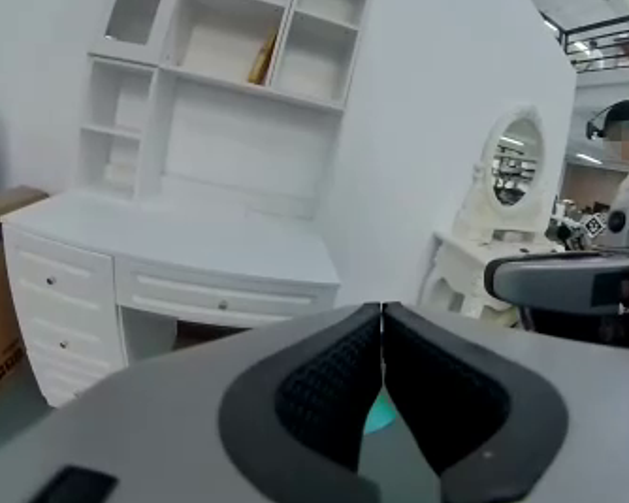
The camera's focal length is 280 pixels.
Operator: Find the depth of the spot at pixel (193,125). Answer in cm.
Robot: 115.7 cm
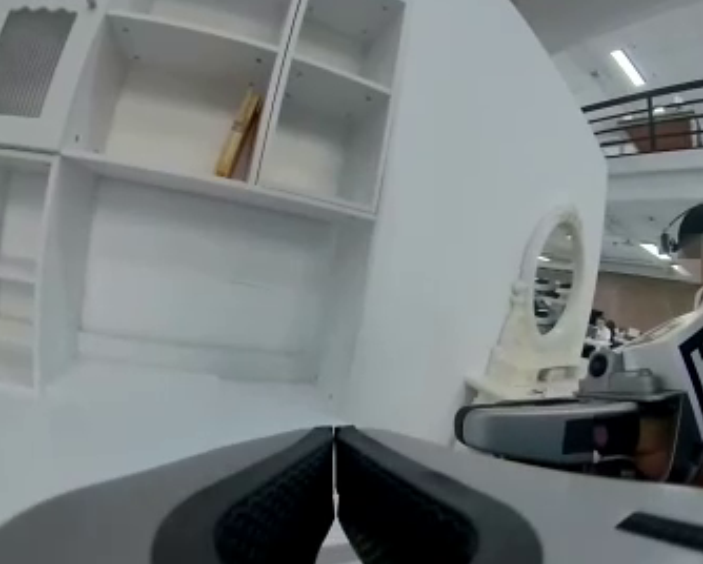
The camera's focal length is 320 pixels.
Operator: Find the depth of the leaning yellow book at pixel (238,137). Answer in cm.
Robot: 66.9 cm
